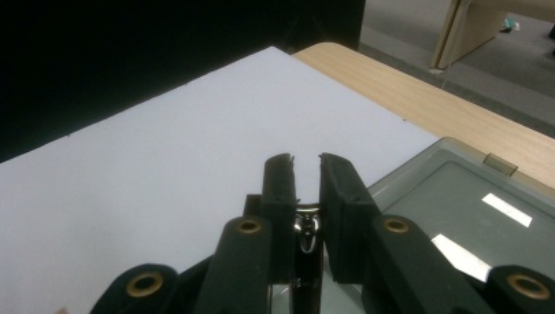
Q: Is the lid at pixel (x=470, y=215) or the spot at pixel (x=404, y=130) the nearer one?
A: the lid at pixel (x=470, y=215)
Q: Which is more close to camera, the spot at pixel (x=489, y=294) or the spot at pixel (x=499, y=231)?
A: the spot at pixel (x=489, y=294)
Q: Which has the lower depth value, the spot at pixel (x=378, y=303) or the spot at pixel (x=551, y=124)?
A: the spot at pixel (x=378, y=303)
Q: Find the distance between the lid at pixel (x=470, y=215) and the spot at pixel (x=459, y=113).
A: 6 inches
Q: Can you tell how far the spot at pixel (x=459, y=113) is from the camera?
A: 12 inches
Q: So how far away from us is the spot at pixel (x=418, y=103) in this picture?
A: 12 inches
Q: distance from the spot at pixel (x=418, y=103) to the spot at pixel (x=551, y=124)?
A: 50 inches
